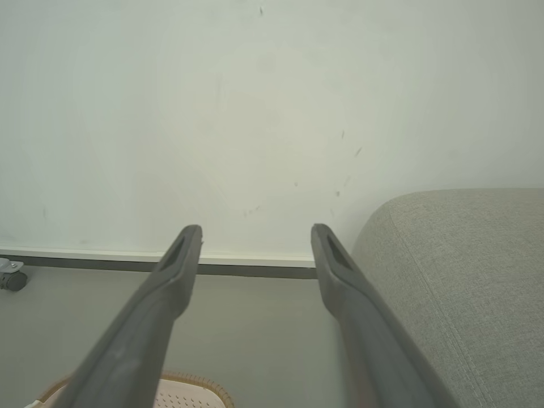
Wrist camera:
How far does the camera sit from pixel (171, 294)?
roughly 3.0 inches
What's the straight distance from pixel (285, 293) over to the seat at (497, 283)?
roughly 18.7 inches
What's the depth to the seat at (497, 283)?
roughly 9.8 inches
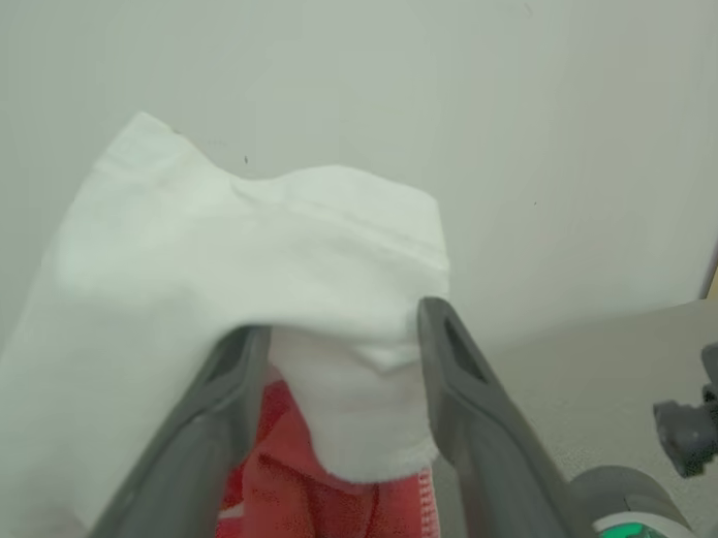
How far does the camera sit from pixel (348, 126)?
roughly 25.7 inches
What's the straight distance from pixel (622, 26) over to pixel (520, 368)?
roughly 24.8 inches
What's the depth to pixel (520, 368)?
roughly 28.2 inches
